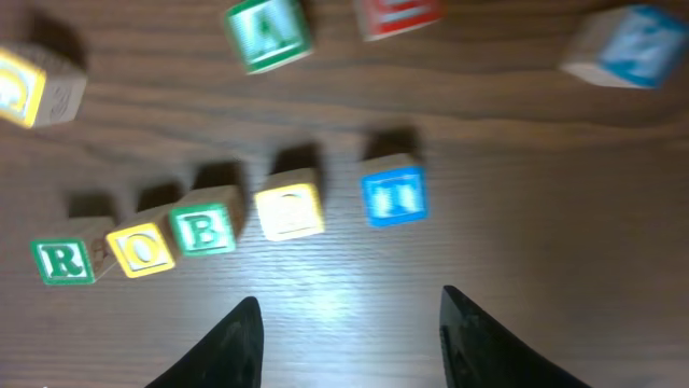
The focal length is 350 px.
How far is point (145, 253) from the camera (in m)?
0.195
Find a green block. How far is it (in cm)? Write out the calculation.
Pixel: (266, 28)
Opposite edges: (236, 43), (303, 18)
Size in pixels = sqrt((303 - 236)^2 + (43 - 18)^2) = 72 px
True size ≈ 3.3 cm
Distance from the camera = focal length * true size / size in pixels = 350 * 3.3 / 72 = 16.0 cm
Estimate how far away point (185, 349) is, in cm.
25.6
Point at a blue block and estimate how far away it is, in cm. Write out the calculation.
Pixel: (393, 188)
Opposite edges: (365, 203), (425, 191)
Size in pixels = sqrt((425 - 365)^2 + (203 - 191)^2) = 61 px
True size ≈ 3.3 cm
Distance from the camera = focal length * true size / size in pixels = 350 * 3.3 / 61 = 18.9 cm
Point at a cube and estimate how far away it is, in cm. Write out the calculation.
Pixel: (287, 203)
Opposite edges: (258, 210), (318, 199)
Size in pixels = sqrt((318 - 258)^2 + (210 - 199)^2) = 61 px
True size ≈ 3.3 cm
Distance from the camera = focal length * true size / size in pixels = 350 * 3.3 / 61 = 18.9 cm
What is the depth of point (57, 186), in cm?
21.4
